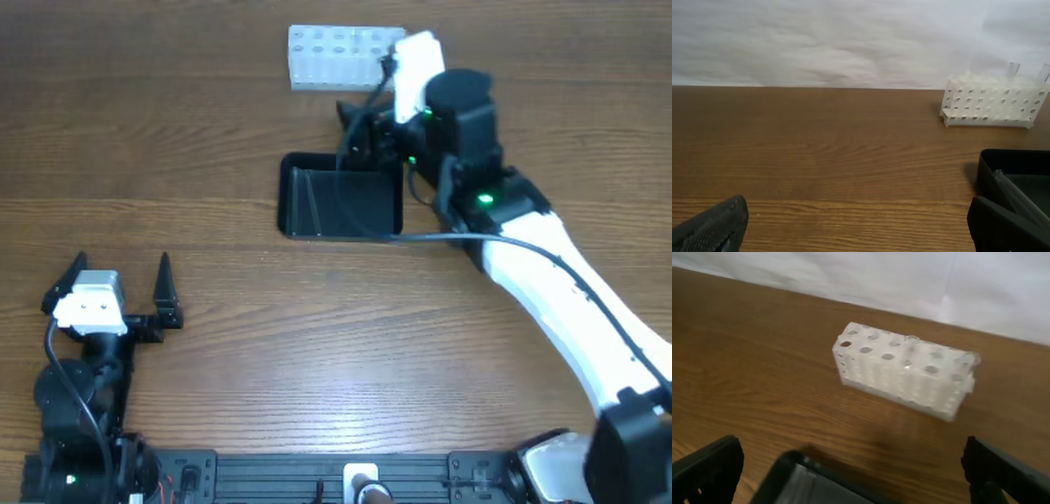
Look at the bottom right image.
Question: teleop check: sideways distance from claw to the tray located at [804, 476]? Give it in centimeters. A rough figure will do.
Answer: About 7 centimeters to the left.

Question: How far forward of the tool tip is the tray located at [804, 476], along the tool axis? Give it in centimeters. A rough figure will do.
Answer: The tray located at [804, 476] is 13 centimeters ahead.

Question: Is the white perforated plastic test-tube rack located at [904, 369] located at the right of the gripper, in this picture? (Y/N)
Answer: Y

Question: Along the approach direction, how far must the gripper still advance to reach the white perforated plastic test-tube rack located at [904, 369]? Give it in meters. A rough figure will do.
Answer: It's 0.19 meters.

